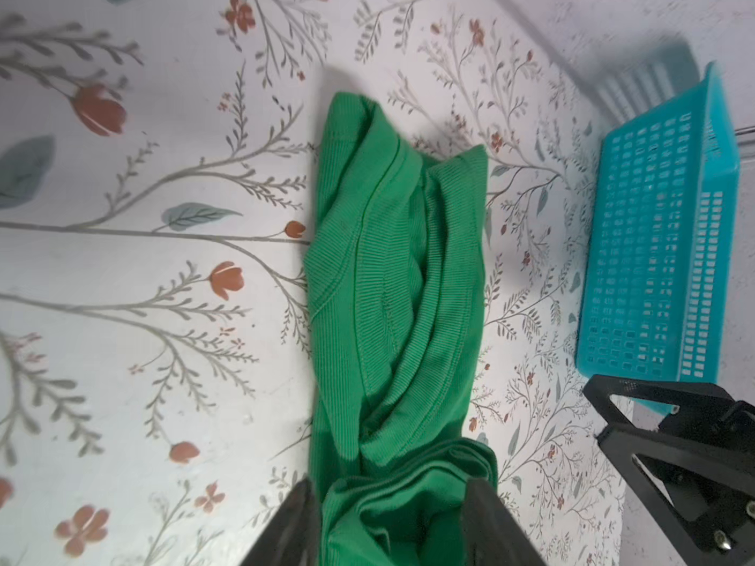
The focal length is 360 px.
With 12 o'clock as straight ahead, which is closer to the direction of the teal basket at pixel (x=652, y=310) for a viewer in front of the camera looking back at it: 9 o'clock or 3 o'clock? 9 o'clock.
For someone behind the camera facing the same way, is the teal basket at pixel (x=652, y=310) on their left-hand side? No.
